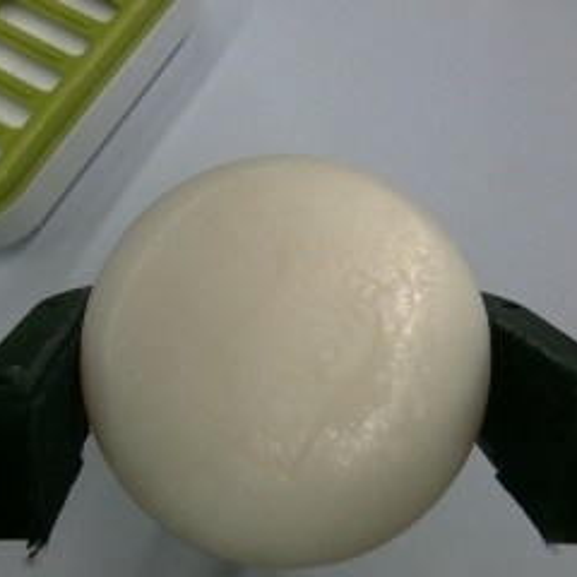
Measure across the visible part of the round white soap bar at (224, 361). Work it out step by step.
Actual span ≈ 6.0 cm
Edge pixels: (82, 361), (486, 361)
Span in pixels = 486 − 82 = 404 px
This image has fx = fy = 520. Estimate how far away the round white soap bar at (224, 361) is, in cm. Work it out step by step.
Distance from the camera = focal length × actual span / span in pixels = 520 × 6.0 / 404 = 7.7 cm
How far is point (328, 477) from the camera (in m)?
0.068
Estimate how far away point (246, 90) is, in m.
0.196
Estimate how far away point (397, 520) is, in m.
0.070
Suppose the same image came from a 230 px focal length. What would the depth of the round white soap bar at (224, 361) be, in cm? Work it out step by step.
Distance from the camera = focal length × actual span / span in pixels = 230 × 6.0 / 404 = 3.4 cm
